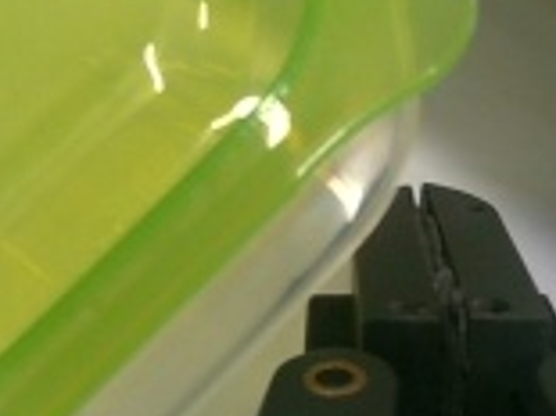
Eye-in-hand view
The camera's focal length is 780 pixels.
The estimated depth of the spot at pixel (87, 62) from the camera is 5.9 inches.
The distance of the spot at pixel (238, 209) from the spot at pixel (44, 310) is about 1.3 inches.
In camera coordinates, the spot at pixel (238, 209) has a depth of 4.3 inches.
